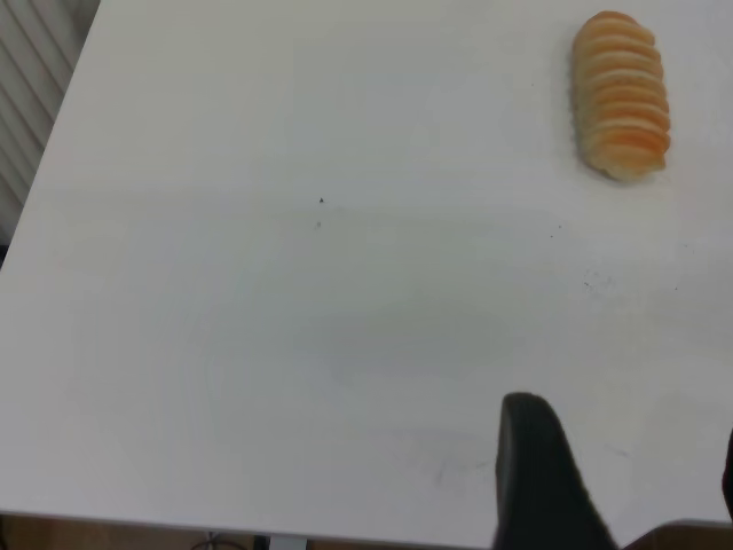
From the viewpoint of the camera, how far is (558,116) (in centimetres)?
54.6

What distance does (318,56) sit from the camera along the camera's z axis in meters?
0.573

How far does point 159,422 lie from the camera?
1.425 feet

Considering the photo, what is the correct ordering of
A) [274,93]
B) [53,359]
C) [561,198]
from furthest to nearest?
[274,93]
[561,198]
[53,359]

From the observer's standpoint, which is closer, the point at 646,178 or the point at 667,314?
the point at 667,314

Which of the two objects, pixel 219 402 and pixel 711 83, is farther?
pixel 711 83

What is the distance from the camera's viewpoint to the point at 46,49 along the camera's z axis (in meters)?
0.669

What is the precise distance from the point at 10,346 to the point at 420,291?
0.269m

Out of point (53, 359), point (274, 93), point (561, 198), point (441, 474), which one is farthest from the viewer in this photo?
point (274, 93)

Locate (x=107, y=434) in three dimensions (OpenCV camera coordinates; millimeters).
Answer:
(-163, 92, 431)

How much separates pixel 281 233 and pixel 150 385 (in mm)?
135

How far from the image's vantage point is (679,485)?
41.8cm

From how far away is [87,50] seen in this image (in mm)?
575

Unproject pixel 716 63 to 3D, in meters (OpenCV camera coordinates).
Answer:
(0.276, -0.178, 0.571)

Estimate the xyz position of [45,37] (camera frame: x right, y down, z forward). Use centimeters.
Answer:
(-30.8, -23.1, 66.3)

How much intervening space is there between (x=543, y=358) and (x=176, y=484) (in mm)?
239

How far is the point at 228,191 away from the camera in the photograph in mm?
512

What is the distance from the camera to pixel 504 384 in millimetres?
445

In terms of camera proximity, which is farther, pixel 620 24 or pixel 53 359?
pixel 620 24

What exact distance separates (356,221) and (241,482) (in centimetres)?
19.4

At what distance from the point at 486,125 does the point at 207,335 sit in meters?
0.262

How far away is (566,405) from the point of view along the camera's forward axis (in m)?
0.439

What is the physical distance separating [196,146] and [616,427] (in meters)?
0.356
